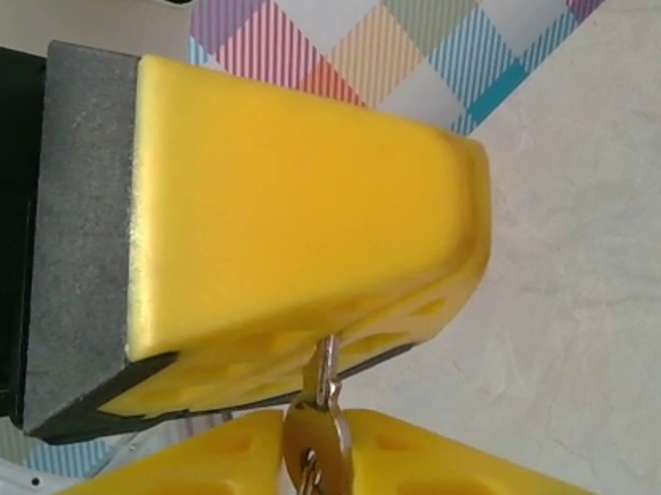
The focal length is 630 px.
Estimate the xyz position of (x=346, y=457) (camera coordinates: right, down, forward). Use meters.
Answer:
(0.002, 0.026, 0.078)

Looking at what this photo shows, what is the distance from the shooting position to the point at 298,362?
8.9 cm

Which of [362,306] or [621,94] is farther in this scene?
[621,94]

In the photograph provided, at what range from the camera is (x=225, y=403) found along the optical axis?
108mm

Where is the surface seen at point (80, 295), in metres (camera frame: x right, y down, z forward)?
(-0.031, 0.006, 0.077)

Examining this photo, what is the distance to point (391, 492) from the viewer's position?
6.9cm

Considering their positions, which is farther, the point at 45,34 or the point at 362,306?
the point at 45,34

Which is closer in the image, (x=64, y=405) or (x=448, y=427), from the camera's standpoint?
(x=64, y=405)

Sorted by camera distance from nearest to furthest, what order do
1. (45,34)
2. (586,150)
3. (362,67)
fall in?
(45,34) < (586,150) < (362,67)

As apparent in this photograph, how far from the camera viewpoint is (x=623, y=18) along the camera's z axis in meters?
0.64

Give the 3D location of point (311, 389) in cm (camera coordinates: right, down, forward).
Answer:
(-0.3, 1.9, 8.5)

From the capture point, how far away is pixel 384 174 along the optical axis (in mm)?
66

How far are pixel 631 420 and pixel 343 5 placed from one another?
49.3cm

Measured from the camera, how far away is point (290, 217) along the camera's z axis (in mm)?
65

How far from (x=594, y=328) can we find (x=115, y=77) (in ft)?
1.41

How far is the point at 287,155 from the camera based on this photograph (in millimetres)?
66

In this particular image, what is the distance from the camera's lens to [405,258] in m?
0.07

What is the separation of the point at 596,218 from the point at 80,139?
1.595 ft

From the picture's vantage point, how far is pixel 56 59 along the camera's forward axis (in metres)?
0.09

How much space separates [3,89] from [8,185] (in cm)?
1.7

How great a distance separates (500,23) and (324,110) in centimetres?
74.5

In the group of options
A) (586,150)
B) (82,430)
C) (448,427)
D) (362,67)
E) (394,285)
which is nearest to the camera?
(394,285)
